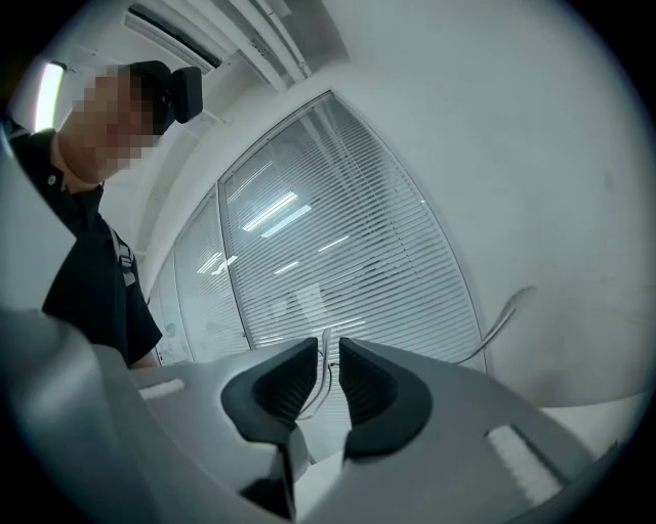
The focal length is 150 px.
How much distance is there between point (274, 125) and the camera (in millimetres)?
835

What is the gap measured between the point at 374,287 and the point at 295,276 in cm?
34.1

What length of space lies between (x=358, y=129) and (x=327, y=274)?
27.71 inches

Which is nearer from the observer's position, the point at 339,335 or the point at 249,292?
the point at 339,335

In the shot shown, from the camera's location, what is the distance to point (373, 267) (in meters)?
0.539

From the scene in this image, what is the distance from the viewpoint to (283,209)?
0.745 m

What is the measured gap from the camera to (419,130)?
451mm

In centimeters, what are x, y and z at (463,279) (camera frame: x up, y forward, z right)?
(-7.0, 40.2, 43.5)

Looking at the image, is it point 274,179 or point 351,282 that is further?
point 274,179

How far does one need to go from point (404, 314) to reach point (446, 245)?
271 millimetres

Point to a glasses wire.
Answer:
[325,354]

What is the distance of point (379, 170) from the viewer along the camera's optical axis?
1.844ft

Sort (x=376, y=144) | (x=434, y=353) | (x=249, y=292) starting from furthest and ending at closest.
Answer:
(x=249, y=292) > (x=376, y=144) > (x=434, y=353)

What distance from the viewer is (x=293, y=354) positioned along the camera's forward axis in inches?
3.02

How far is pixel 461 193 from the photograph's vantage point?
15.55 inches

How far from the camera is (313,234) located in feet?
2.158

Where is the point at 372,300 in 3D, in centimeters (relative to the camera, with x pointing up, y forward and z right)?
(-15.0, 52.8, 15.7)

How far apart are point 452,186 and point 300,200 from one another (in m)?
0.622
